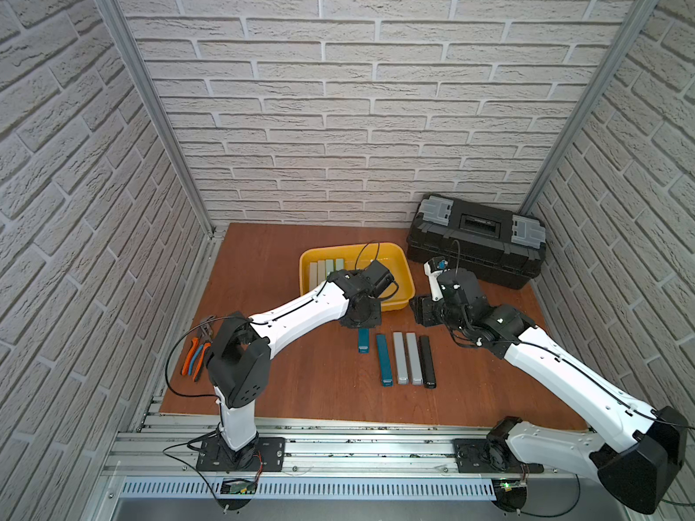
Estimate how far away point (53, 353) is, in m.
0.60
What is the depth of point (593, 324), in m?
0.86
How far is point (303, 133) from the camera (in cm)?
97.0
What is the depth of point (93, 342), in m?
0.69
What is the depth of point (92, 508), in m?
0.70
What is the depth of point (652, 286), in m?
0.70
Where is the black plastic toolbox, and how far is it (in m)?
(495, 246), 0.964 m
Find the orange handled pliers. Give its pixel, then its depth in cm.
(195, 342), 91.9 cm
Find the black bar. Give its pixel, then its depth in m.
(429, 379), 0.858 m
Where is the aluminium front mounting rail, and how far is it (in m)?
(163, 449), 0.658 m
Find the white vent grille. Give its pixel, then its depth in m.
(468, 489), 0.719 m
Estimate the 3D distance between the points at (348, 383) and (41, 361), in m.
0.65
